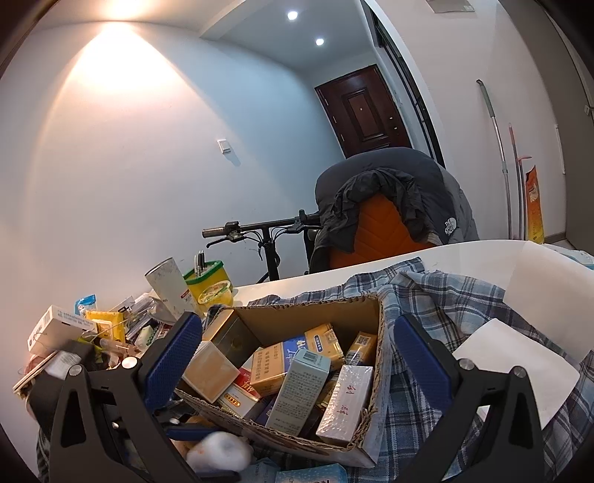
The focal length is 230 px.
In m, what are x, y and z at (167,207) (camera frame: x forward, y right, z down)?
(0.928, -0.596, -0.186)

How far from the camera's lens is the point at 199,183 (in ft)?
3.669

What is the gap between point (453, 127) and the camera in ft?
3.068

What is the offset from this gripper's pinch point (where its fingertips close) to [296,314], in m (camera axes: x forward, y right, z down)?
(0.110, 0.000, 0.035)

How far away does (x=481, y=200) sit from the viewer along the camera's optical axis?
103.0 centimetres

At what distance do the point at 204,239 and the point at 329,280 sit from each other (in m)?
0.837

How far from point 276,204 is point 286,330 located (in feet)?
4.973

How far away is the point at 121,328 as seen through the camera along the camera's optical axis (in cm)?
48.8

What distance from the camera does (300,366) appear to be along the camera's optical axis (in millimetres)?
145

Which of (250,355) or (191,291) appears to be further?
(191,291)

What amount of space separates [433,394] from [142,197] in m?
1.083

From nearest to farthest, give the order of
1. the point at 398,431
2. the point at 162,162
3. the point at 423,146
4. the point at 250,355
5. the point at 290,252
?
1. the point at 398,431
2. the point at 250,355
3. the point at 162,162
4. the point at 290,252
5. the point at 423,146

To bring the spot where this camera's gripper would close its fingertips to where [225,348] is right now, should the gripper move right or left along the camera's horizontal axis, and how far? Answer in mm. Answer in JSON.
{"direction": "left", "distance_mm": 86}

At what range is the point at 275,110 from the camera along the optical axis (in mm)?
1983

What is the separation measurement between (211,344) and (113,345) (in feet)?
1.674

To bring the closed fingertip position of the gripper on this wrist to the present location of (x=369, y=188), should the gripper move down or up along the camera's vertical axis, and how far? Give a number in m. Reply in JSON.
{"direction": "up", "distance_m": 0.204}

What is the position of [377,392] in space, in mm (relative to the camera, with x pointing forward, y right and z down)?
(114, 50, 89)

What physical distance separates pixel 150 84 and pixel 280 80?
6.312ft

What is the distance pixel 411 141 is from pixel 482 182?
262.1 cm

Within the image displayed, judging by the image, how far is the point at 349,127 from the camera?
3.513 metres

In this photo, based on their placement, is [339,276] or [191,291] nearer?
[339,276]

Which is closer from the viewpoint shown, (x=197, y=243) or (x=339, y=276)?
(x=339, y=276)

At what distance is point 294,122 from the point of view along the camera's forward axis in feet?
7.573

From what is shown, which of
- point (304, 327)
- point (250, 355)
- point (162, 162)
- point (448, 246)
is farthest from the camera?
point (162, 162)

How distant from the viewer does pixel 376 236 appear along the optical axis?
0.655 m

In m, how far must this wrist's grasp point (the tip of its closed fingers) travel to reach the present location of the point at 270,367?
0.100

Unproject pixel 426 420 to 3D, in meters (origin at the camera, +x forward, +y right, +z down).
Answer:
(0.135, 0.117, 0.154)
